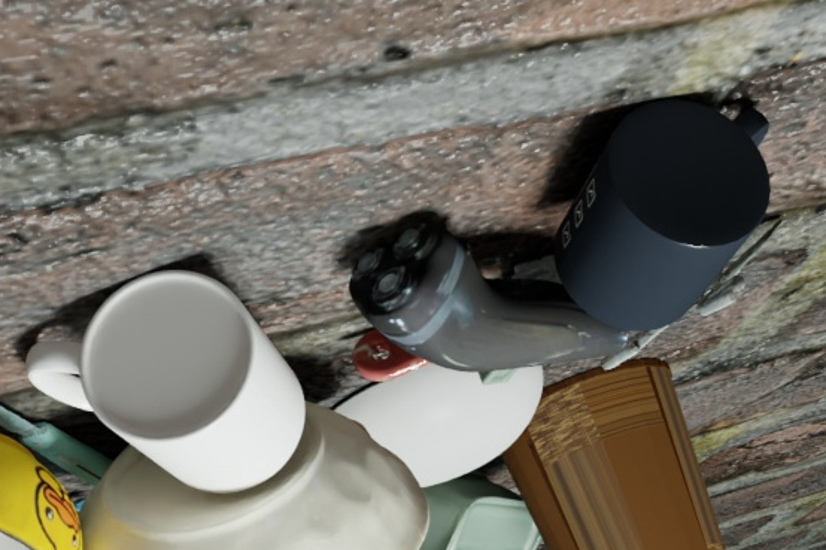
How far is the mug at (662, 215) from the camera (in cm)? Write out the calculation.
Edge pixels: (738, 115), (617, 330)
Actual size across the view: about 10.9 cm
Size in the image = sqrt((738 - 617)^2 + (330 - 115)^2) = 247 px
Focal length: about 1370 px
Depth = focal length * actual size / size in the image = 1370 * 10.9 / 247 = 60.5 cm
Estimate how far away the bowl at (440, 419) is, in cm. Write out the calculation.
Edge pixels: (369, 435), (543, 371)
Actual size across the view: about 11.3 cm
Size in the image = sqrt((543 - 369)^2 + (435 - 371)^2) = 185 px
Depth = focal length * actual size / size in the image = 1370 * 11.3 / 185 = 83.7 cm
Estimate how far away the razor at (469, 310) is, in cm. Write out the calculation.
Edge pixels: (400, 229), (619, 353)
Actual size across the view: about 11.6 cm
Size in the image = sqrt((619 - 400)^2 + (353 - 229)^2) = 252 px
Depth = focal length * actual size / size in the image = 1370 * 11.6 / 252 = 63.1 cm
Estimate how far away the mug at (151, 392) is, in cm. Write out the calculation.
Edge pixels: (40, 339), (263, 483)
Actual size across the view: about 11.5 cm
Size in the image = sqrt((263 - 40)^2 + (483 - 339)^2) = 265 px
Depth = focal length * actual size / size in the image = 1370 * 11.5 / 265 = 59.5 cm
